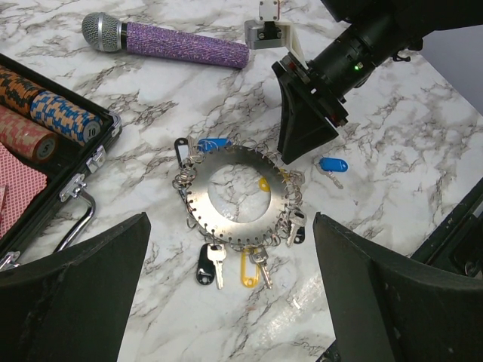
To get the blue-capped key at 334,165 to the horizontal middle of the wrist-camera image, which way does it need to be moved sideways?

Left.

Based on the image, should the gripper go left or right to retreat from the blue-tagged key at 207,143?

Right.

which one's farther from the fingertips, the purple microphone or the black-capped key at 205,271?

The purple microphone.

In the displayed image, does the black-capped key at 205,271 lie down or up relative to the blue-capped key at 334,165?

Down.

